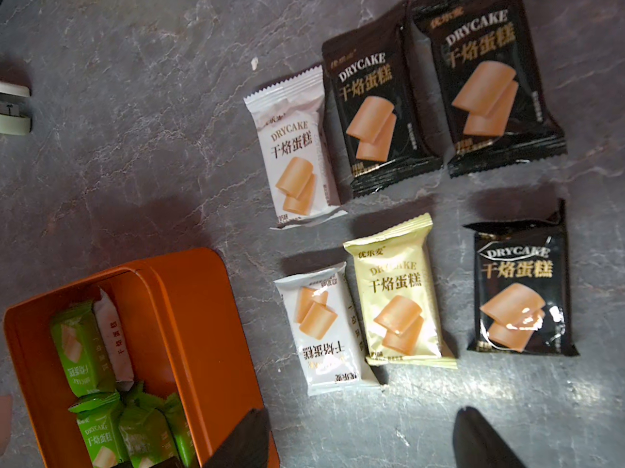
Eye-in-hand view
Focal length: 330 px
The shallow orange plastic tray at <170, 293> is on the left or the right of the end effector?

left

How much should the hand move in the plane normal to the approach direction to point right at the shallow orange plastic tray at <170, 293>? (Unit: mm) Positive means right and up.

-124, -34

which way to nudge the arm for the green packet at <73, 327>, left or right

left

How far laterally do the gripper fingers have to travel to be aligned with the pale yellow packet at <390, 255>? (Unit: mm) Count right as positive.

18

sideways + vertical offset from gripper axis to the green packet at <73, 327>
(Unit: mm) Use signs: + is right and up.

-242, -94

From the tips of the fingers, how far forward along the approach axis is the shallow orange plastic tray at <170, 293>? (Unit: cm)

11.5

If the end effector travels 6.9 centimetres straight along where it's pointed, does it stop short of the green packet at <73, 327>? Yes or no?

yes

